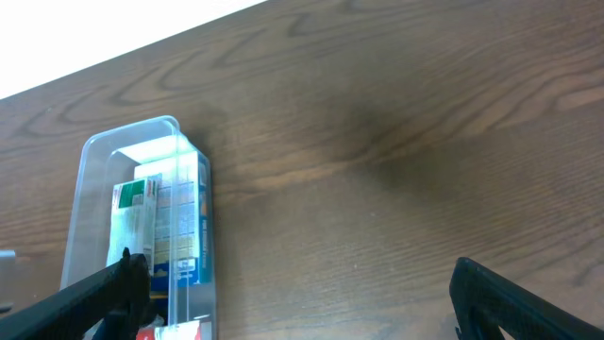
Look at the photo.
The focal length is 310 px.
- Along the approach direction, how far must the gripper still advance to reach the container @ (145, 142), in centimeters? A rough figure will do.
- Roughly 30 centimetres.
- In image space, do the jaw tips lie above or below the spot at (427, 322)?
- Above.
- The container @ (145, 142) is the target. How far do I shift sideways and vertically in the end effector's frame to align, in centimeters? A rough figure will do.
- 20 centimetres left, 6 centimetres down.
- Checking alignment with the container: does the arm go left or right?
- Left.
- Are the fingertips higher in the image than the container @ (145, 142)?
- No.
